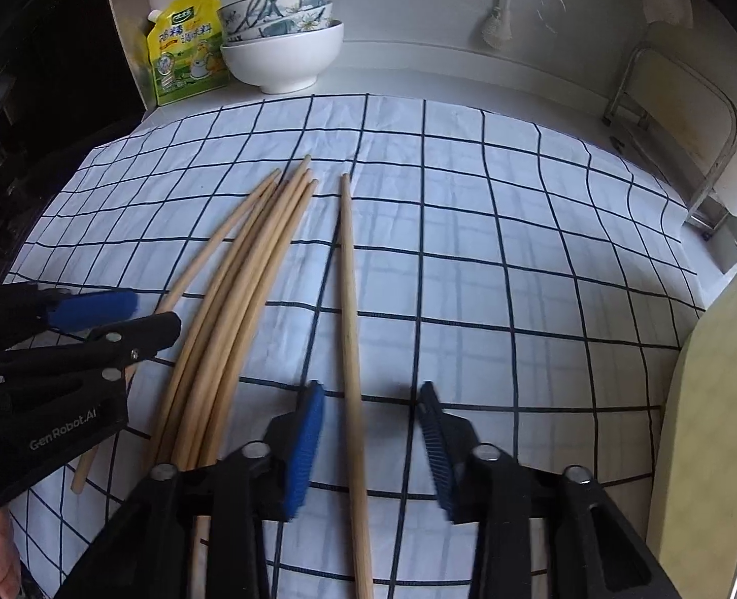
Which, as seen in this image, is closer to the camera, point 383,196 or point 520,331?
point 520,331

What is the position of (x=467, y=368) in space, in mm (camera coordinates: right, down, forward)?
(44, 30, 131)

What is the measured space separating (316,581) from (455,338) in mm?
124

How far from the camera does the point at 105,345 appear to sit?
0.08 meters

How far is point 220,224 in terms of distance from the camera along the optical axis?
6.90 inches

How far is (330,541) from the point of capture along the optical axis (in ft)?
0.31

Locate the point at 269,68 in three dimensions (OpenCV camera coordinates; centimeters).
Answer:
(-9.8, -23.5, 23.9)

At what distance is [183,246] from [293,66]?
220mm

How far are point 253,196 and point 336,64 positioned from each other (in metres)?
0.29

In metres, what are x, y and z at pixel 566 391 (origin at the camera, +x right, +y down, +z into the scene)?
(0.095, 0.043, 0.124)

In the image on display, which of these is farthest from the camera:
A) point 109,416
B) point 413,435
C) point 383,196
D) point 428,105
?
point 428,105

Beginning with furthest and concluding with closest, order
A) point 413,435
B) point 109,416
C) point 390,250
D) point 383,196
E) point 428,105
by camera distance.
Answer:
point 428,105
point 383,196
point 390,250
point 413,435
point 109,416

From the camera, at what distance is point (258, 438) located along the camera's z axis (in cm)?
11.5

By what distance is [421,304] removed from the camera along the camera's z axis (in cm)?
14.7

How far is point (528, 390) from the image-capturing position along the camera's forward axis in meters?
0.12

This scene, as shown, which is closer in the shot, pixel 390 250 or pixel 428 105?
pixel 390 250

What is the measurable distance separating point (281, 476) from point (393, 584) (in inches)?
2.93

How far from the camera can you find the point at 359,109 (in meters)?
0.22

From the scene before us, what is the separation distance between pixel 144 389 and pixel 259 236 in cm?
10.1

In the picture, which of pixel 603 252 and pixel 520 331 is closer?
pixel 520 331

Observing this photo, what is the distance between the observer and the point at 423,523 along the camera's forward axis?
0.10 m

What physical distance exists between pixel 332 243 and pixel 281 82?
238mm

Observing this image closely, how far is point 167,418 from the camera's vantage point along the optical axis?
112mm
